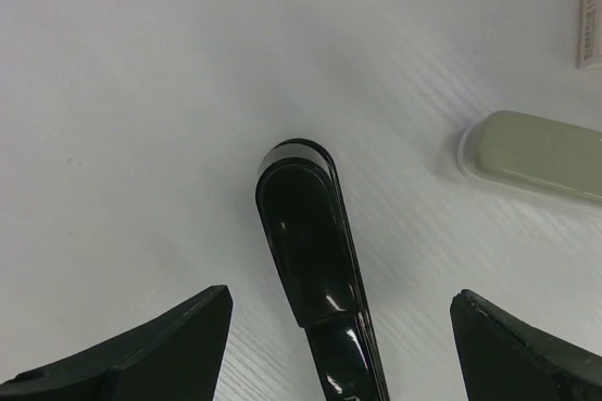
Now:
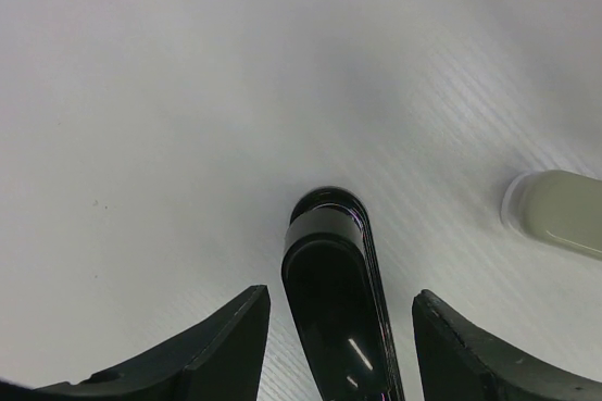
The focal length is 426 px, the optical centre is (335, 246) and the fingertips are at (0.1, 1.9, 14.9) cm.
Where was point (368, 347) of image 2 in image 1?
[339, 269]
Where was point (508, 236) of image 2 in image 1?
[465, 182]
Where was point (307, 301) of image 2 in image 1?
[279, 222]
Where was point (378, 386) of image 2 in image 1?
[350, 308]
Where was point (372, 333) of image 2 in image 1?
[342, 256]
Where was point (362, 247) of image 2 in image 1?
[330, 177]
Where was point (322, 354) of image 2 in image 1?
[295, 275]
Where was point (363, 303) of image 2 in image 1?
[333, 228]
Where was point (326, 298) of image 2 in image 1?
[299, 219]
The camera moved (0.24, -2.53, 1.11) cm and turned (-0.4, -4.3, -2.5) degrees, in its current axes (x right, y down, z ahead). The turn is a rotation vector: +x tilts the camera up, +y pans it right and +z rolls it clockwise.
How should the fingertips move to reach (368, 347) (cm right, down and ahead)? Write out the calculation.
In image 1: (339, 269)
Lens distortion: small
Without the rotation = (339, 269) rotated by (0.4, 4.3, 2.5) degrees = (370, 267)
Disparity in y = 267 - 347 = -80 px
Pixels from centre = 267 - 246 = 21 px
Depth = (focal length * move down - pixels from centre * move ahead) / disparity = (426 * (-2.53) - 21 * 1.11) / (-80) = (-1077.78 - 23.31) / (-80) = -1101.09 / (-80) = 13.8 cm
Right of the camera = (x - centre x) * depth / focal length = (368 - 335) * 13.8 / 426 = 1.1 cm
Down from the camera = (y - centre y) * depth / focal length = (347 - 246) * 13.8 / 426 = 3.3 cm
From the fingertips = (right, down, depth) - fingertips = (1.1, 3.3, 13.8) - (0.1, 1.9, 14.9) = (1.0, 1.4, -1.1) cm
If I closed now, would that point be between the fingertips? yes
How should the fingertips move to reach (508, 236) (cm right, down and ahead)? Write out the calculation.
In image 1: (465, 182)
Lens distortion: small
Without the rotation = (465, 182) rotated by (0.4, 4.3, 2.5) degrees = (504, 184)
Disparity in y = 184 - 236 = -52 px
Pixels from centre = 184 - 246 = -62 px
Depth = (focal length * move down - pixels from centre * move ahead) / disparity = (426 * (-2.53) - (-62) * 1.11) / (-52) = (-1077.78 - (-68.82)) / (-52) = -1008.96 / (-52) = 19.4 cm
Right of the camera = (x - centre x) * depth / focal length = (508 - 335) * 19.4 / 426 = 7.9 cm
Down from the camera = (y - centre y) * depth / focal length = (236 - 246) * 19.4 / 426 = -0.5 cm
From the fingertips = (right, down, depth) - fingertips = (7.9, -0.5, 19.4) - (0.1, 1.9, 14.9) = (7.8, -2.4, 4.5) cm
If I closed now, would that point be between the fingertips? no
